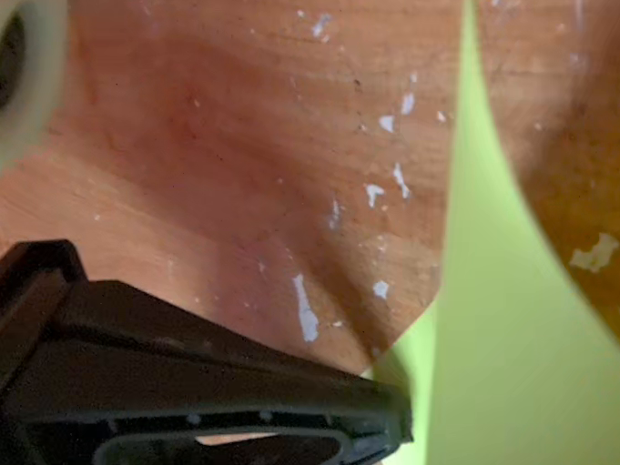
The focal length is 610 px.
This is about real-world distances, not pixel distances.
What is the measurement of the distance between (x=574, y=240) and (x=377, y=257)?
2.38 inches

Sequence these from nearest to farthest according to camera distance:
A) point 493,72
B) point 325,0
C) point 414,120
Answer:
point 493,72, point 414,120, point 325,0

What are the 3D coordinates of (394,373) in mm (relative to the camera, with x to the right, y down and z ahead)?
(22, 35, 160)

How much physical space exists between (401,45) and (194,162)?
4.36 inches

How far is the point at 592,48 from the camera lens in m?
0.104

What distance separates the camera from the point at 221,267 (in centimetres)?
23.3

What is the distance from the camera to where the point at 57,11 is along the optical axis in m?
0.134

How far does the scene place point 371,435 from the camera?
0.151m

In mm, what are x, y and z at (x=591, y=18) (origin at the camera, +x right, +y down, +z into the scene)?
(49, -36, 104)

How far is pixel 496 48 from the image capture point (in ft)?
0.400

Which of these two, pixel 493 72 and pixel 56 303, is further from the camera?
pixel 56 303

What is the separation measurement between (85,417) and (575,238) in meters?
0.103

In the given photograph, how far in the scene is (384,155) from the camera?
0.154 metres

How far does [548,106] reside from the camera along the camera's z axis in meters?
0.113

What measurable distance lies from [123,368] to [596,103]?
110 millimetres

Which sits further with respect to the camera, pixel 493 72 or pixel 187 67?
pixel 187 67

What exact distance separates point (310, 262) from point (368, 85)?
53 mm

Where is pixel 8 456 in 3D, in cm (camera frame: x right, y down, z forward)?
(-5.6, 4.2, 13.6)

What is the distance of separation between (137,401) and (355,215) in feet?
0.217

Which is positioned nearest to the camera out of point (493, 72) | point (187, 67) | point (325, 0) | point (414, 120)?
point (493, 72)

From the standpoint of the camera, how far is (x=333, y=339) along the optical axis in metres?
0.182

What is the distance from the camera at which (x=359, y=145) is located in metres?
0.162
